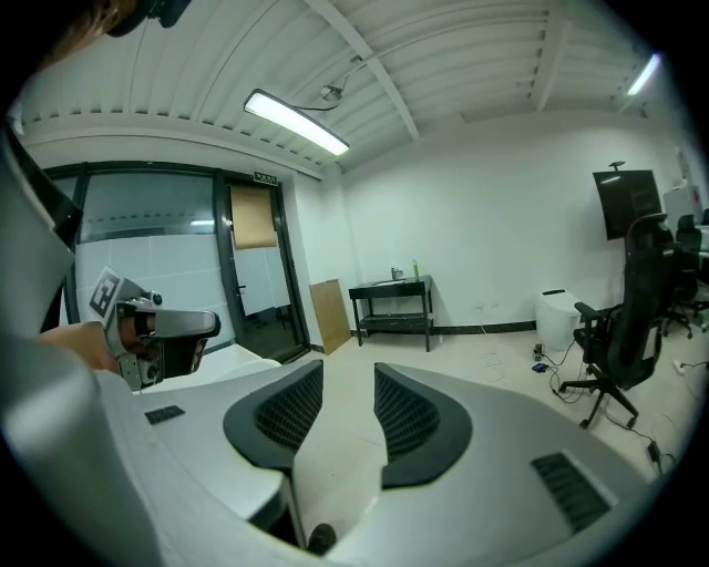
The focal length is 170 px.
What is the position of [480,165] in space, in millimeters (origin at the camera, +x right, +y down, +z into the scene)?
(1483, -1342, 1427)

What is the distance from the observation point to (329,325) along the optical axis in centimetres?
225.8

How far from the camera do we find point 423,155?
175.6 cm

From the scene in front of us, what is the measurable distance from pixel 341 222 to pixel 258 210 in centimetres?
116.2

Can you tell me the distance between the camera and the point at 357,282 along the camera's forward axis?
2429 mm

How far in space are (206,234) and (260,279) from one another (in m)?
0.81

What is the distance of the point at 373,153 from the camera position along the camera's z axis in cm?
210.3

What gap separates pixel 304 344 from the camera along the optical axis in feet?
7.56

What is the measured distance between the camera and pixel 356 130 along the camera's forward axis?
1693 millimetres

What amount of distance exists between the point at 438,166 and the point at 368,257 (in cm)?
155.2

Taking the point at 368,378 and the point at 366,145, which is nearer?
the point at 368,378

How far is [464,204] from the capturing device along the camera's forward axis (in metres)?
1.64

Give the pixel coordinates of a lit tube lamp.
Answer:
[296, 121]

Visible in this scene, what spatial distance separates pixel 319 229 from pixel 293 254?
1.723ft

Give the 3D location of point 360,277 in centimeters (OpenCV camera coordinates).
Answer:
(11.9, -5.0, 251.8)

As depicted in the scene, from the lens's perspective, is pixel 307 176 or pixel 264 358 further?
pixel 307 176

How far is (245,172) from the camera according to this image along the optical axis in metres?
1.70
